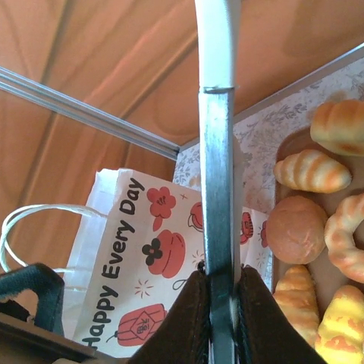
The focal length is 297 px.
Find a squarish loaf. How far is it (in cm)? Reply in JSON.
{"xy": [358, 127], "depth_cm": 32.8}
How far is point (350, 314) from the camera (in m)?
0.310
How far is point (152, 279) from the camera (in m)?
0.343
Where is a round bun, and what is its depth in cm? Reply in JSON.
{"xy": [296, 229], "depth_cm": 38.3}
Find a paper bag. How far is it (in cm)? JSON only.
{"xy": [147, 251], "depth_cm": 34.2}
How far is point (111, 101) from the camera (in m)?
0.740
